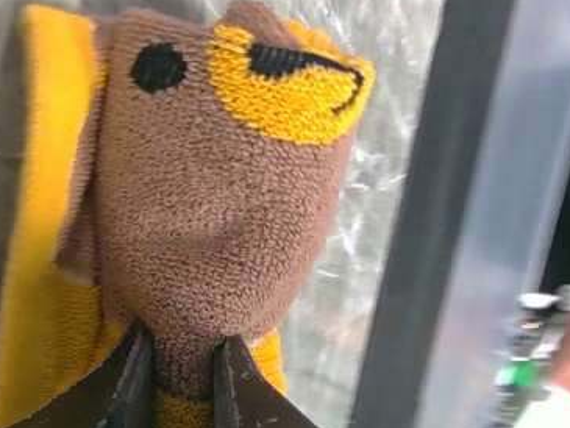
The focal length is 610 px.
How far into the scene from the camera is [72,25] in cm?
12.2

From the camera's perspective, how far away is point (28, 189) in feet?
0.38

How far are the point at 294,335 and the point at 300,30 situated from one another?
15.2 centimetres

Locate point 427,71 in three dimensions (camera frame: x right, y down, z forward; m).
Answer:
(0.070, -0.071, 0.324)

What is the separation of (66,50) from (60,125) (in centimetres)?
1.5

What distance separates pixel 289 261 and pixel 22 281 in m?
0.06

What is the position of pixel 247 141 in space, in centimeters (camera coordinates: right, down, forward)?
(-0.7, -1.4, 11.9)

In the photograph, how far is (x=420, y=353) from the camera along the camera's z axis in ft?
1.37

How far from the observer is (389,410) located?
1.293 ft

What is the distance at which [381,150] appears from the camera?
296mm

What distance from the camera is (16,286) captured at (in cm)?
12.1

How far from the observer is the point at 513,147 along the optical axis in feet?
1.70

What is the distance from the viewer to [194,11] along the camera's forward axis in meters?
0.17

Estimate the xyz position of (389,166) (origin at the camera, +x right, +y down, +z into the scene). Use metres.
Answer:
(0.050, -0.023, 0.310)

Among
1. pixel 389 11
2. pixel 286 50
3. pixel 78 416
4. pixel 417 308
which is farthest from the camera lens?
pixel 417 308

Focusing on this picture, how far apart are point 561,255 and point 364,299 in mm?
784

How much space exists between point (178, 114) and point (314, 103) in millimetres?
26

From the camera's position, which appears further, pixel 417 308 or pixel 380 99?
pixel 417 308

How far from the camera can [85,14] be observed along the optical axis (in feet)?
0.44

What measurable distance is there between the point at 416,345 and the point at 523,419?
22.61 inches

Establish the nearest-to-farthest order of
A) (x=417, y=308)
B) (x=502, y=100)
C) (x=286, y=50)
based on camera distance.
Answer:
1. (x=286, y=50)
2. (x=417, y=308)
3. (x=502, y=100)

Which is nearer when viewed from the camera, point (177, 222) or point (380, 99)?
point (177, 222)

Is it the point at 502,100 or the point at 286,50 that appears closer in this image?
the point at 286,50
